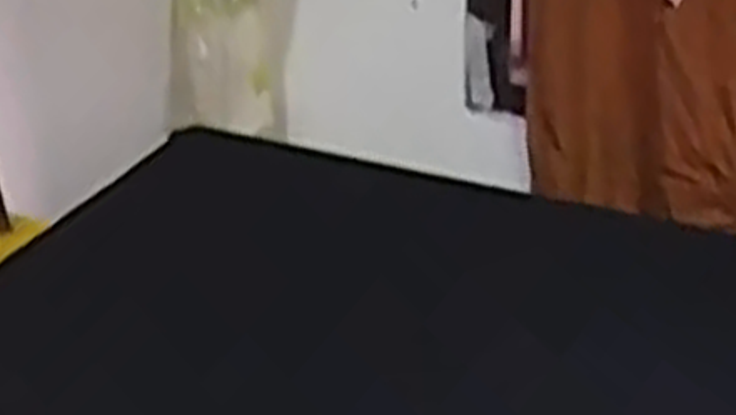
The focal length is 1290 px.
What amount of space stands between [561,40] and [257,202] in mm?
349

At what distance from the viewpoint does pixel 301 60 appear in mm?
1418

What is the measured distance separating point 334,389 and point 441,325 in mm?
112

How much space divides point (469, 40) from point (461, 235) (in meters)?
0.354

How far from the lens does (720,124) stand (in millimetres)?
1148

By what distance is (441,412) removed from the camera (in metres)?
1.032

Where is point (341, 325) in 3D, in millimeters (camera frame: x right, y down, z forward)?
(-22, 97, 1056)

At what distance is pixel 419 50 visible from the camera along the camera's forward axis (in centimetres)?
134.5

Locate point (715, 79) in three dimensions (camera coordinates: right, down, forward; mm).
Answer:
(301, -111, 1131)

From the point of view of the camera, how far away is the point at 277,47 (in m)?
1.413

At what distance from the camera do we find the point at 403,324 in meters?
1.035

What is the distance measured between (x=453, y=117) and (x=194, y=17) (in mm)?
289

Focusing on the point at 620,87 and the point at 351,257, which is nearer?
the point at 351,257

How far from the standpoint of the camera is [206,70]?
4.533ft

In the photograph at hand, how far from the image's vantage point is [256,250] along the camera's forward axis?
1.083 meters

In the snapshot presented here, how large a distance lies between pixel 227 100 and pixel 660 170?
18.79 inches

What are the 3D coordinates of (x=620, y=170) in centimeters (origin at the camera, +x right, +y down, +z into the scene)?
(24.2, -3.5, 124.9)

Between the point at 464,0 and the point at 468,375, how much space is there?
0.435 m

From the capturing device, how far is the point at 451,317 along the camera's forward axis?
3.347 ft
